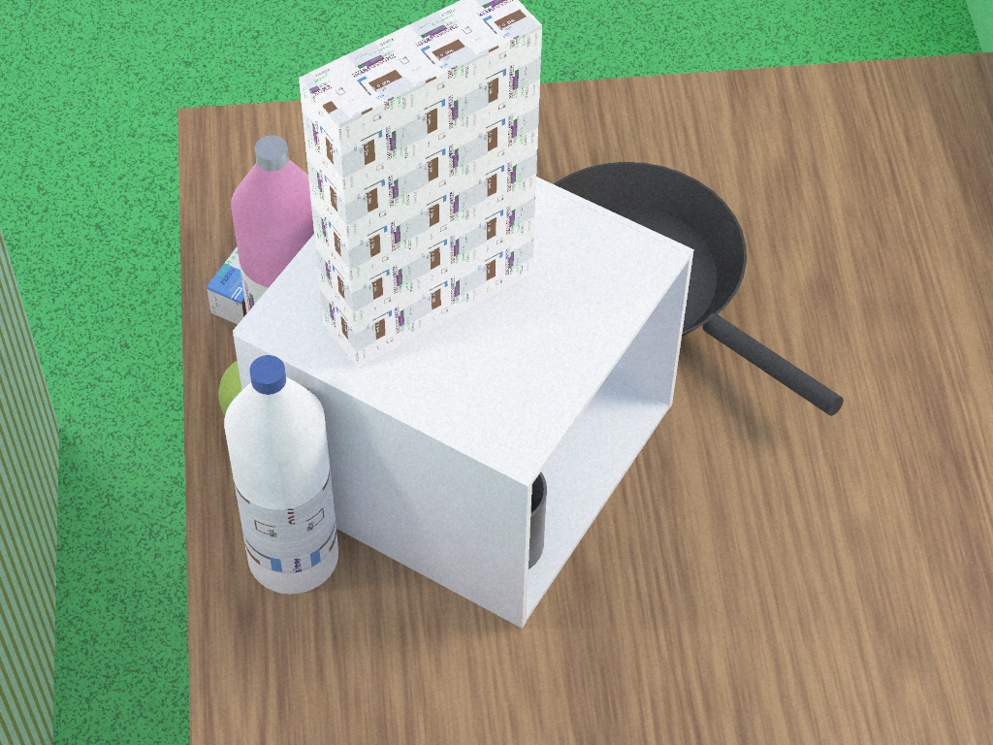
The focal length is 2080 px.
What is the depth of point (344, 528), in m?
2.023
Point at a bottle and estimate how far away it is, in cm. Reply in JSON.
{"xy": [282, 479], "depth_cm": 182.4}
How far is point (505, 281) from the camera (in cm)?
187.6
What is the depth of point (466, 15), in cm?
163.8
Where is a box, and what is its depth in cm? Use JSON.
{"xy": [424, 172], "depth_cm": 168.1}
